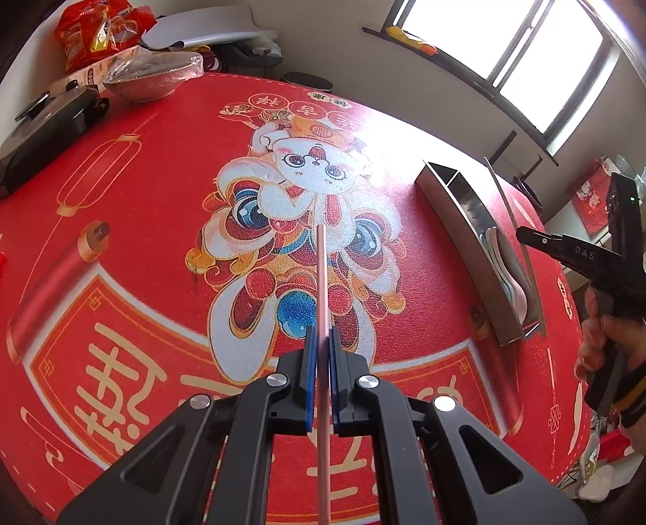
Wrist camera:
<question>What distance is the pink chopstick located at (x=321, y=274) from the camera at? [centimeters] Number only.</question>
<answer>14.7</answer>
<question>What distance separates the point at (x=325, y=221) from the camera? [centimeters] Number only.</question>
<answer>24.7</answer>
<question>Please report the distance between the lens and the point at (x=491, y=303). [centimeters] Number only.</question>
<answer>24.5</answer>
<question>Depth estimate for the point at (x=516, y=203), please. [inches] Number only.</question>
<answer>20.3</answer>
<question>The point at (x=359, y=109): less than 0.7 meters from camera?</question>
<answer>yes</answer>
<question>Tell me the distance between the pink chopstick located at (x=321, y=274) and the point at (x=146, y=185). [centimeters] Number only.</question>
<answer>21.2</answer>
